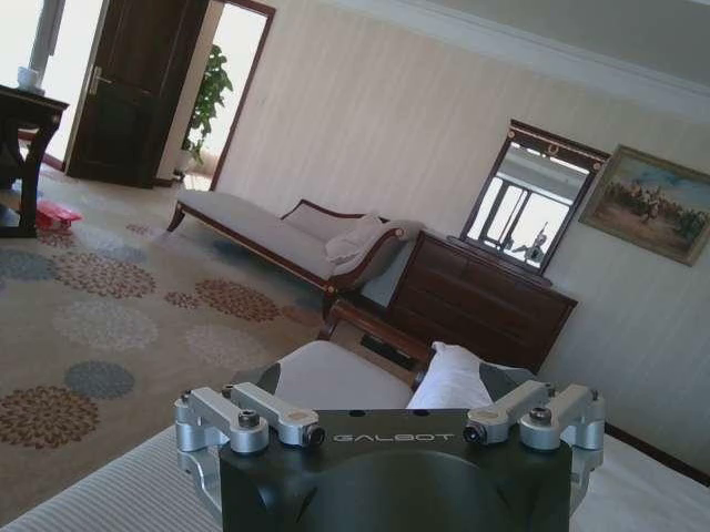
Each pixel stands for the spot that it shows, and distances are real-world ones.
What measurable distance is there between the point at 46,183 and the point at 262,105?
1.882 metres

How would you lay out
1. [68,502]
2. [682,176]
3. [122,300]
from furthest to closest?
[682,176] > [122,300] > [68,502]

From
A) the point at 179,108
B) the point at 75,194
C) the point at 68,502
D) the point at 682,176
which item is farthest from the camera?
the point at 179,108

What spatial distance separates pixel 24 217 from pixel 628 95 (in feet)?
12.967

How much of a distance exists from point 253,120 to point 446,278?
2.345 meters

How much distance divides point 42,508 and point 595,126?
3614 millimetres

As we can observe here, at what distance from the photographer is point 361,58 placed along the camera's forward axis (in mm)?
3666

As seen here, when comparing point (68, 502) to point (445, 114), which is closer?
point (68, 502)

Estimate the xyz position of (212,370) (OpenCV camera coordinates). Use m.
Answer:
(-0.669, 0.459, 2.027)

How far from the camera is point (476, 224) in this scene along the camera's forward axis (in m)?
3.443

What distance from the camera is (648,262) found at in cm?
311.4

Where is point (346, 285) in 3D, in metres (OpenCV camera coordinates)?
(-0.070, 0.095, 3.112)

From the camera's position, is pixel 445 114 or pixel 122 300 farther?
pixel 445 114

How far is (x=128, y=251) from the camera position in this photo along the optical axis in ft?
9.494

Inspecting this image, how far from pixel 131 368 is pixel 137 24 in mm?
3312

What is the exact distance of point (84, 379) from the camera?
5.394 ft

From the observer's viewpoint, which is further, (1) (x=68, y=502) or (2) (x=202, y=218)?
(2) (x=202, y=218)

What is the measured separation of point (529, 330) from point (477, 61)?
2089 millimetres

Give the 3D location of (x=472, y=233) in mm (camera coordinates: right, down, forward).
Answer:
(914, -307, 3463)

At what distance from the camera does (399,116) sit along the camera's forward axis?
11.836 ft

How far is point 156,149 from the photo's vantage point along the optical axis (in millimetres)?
4397

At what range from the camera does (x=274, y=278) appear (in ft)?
11.511

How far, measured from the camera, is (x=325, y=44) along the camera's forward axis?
3755 millimetres
